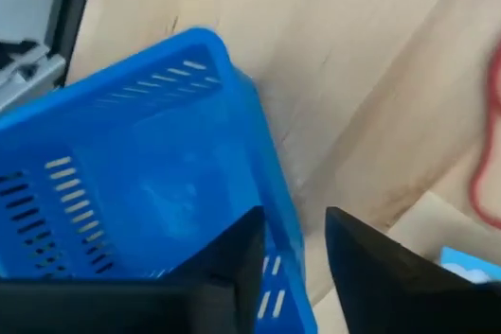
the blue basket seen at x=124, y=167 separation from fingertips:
0.117 m
